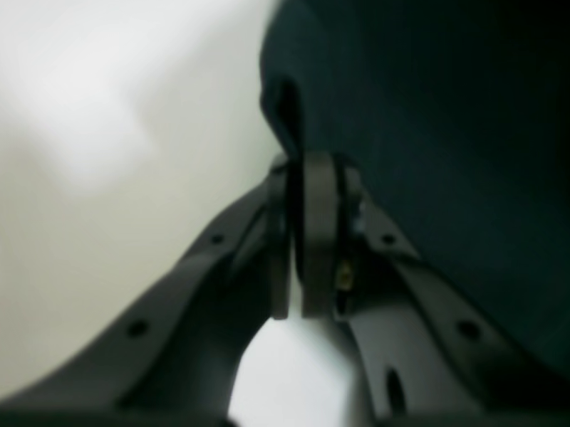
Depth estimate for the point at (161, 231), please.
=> Approximately 19.0 centimeters
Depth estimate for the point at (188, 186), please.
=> Approximately 19.8 centimeters
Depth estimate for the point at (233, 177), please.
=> Approximately 20.0 centimeters
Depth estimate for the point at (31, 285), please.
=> Approximately 18.0 centimeters
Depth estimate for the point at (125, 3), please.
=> Approximately 22.8 centimeters
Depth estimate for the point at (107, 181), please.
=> Approximately 19.6 centimeters
